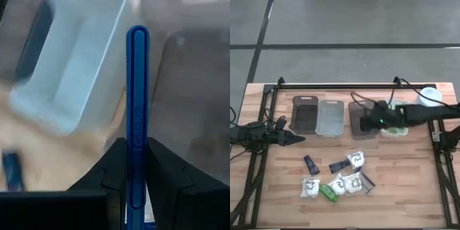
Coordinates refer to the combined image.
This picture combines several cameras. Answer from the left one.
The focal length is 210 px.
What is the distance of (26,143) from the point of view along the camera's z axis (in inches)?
15.17

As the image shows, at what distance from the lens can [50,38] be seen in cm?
31.6

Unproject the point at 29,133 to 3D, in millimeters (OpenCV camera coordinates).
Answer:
(-156, 33, 385)

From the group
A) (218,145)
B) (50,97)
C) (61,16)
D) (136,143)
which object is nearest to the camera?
(136,143)

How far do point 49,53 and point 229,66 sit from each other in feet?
0.834

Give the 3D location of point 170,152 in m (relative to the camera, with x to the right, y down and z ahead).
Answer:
(0.023, 0.016, 0.087)

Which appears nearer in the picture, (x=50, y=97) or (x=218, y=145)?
(x=218, y=145)

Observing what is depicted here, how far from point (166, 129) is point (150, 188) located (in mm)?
180

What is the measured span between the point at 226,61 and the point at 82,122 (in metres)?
0.185

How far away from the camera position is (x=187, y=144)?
25.2 centimetres

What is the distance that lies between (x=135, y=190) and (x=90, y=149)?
0.232 m

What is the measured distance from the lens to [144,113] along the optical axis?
0.089m

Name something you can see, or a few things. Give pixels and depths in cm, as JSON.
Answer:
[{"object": "thin blue stick", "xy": [138, 77], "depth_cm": 8.6}]

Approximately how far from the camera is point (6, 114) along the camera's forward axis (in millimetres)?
425

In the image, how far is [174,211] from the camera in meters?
0.067

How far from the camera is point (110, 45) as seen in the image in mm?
229

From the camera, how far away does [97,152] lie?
0.310m

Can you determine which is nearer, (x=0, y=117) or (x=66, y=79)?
(x=66, y=79)
